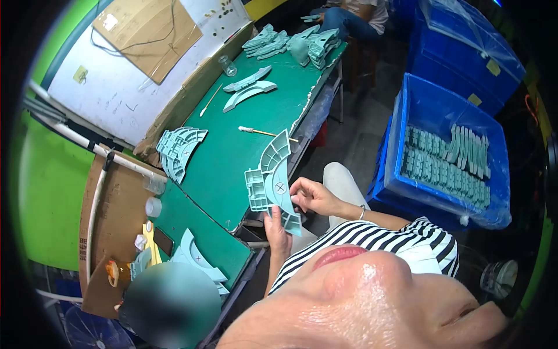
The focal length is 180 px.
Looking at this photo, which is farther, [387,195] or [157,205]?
[387,195]

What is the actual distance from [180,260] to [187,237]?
0.316 feet

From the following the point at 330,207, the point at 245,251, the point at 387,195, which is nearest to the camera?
the point at 330,207

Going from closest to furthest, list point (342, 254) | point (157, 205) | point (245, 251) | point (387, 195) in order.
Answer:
1. point (342, 254)
2. point (245, 251)
3. point (157, 205)
4. point (387, 195)

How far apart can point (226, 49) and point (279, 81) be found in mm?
365

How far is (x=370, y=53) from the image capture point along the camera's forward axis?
1.15m

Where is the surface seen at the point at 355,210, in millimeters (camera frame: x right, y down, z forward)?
(160, 76, 380)

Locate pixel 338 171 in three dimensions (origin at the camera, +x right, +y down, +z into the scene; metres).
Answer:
(0.226, -0.026, 0.738)

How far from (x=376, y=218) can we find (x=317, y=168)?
36.41 inches

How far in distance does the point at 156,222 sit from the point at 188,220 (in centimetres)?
23.9

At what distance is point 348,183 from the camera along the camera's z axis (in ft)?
2.30

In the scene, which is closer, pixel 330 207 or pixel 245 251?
pixel 330 207

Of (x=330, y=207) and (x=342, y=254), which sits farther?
(x=330, y=207)

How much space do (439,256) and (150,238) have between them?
100.3cm

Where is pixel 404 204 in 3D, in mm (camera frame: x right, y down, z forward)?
(568, 128, 709)

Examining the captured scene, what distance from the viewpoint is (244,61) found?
2.601 ft

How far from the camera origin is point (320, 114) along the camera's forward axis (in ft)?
2.64

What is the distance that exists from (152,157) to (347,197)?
87.6 cm

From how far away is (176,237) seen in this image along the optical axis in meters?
0.61

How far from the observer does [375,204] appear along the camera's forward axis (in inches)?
35.78

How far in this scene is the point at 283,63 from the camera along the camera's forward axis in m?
0.72

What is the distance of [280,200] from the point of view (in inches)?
16.47

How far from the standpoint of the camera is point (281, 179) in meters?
0.41
